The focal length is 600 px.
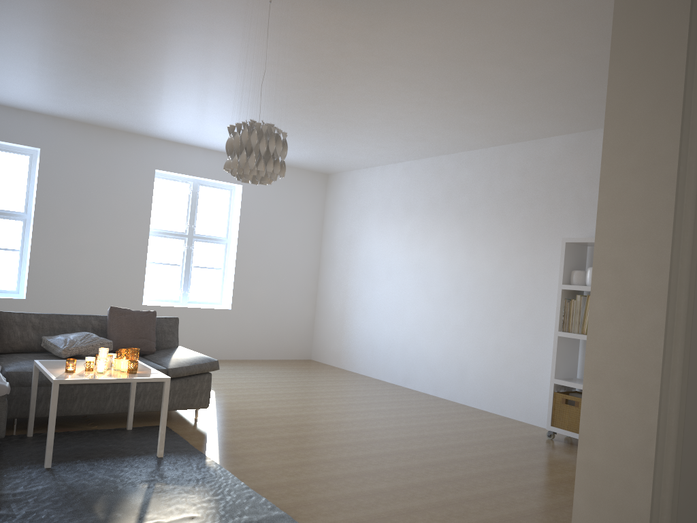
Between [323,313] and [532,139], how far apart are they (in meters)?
4.08

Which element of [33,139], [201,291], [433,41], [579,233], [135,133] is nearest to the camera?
[433,41]

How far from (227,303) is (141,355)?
320 cm

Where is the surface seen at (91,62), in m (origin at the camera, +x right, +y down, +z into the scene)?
(-2.08, -1.69, 4.88)

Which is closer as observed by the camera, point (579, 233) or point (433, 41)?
point (433, 41)

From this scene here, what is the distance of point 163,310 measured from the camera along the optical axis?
772 centimetres

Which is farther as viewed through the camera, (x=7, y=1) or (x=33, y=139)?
(x=33, y=139)

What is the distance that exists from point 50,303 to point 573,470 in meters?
5.79

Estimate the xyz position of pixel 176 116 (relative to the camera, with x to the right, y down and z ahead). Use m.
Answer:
(-1.82, -1.63, 6.40)

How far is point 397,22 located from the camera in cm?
364

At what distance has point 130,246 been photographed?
745 centimetres

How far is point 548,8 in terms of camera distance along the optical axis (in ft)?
10.8

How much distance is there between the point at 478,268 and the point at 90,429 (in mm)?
4087

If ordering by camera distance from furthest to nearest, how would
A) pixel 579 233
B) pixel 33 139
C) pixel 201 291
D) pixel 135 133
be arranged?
pixel 201 291
pixel 135 133
pixel 33 139
pixel 579 233

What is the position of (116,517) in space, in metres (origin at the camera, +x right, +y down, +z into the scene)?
(-1.09, 1.15, 2.82)

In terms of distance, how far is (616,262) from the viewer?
110 centimetres

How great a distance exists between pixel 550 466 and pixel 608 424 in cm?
363

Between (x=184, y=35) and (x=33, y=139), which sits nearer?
(x=184, y=35)

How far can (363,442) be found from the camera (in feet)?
15.1

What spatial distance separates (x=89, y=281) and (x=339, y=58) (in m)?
4.48

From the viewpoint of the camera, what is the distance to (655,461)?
1.02 metres

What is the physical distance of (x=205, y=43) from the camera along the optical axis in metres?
4.25

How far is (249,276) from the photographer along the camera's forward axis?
8.40 meters
